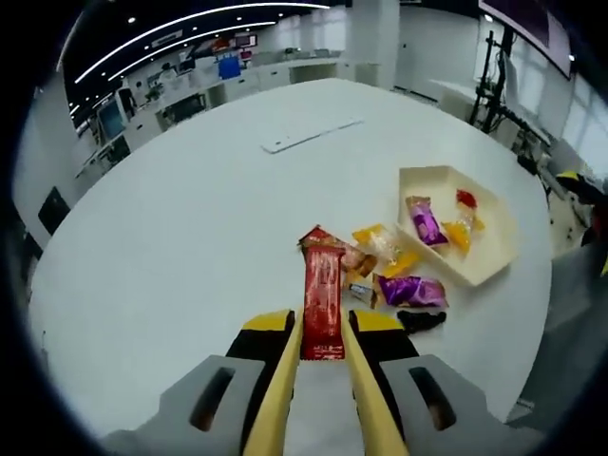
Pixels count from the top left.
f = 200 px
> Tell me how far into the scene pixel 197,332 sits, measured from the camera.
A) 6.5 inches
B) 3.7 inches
A
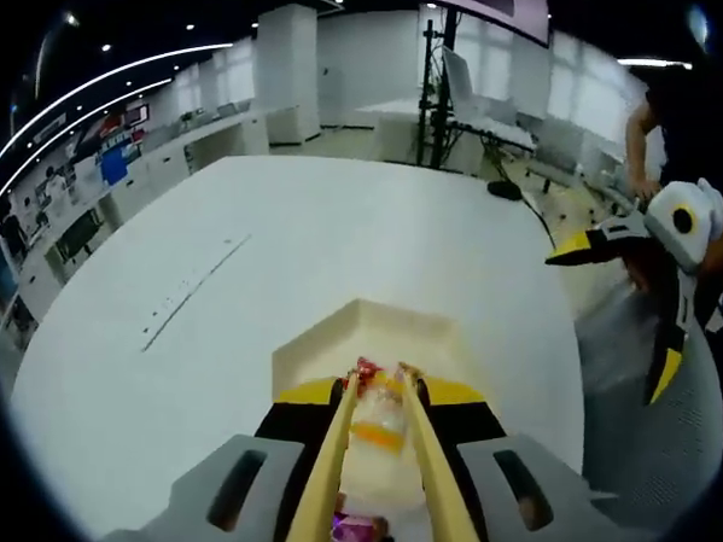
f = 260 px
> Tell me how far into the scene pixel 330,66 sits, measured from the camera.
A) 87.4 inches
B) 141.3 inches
B
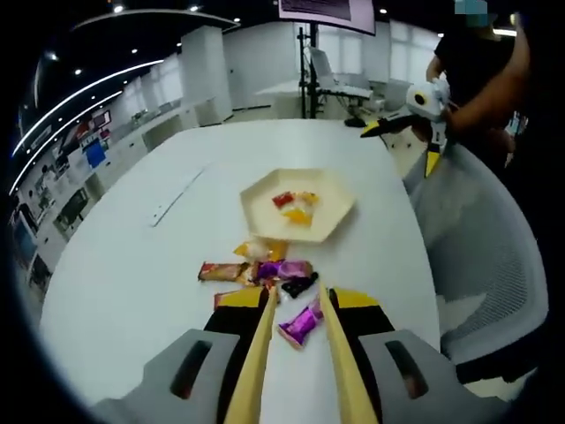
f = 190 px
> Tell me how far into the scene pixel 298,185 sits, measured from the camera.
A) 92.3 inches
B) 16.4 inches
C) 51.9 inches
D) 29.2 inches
B
